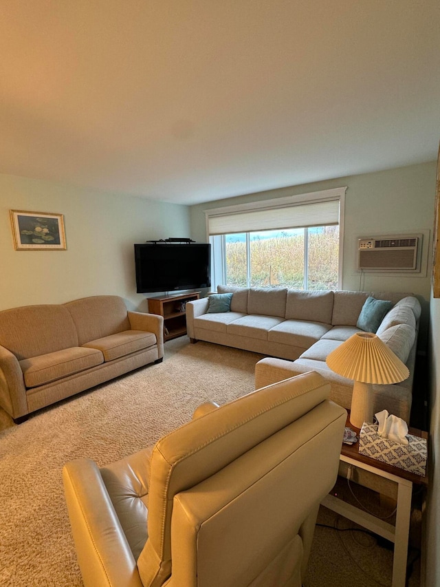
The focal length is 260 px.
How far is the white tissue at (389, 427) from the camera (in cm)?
125.9
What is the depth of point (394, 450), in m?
1.161
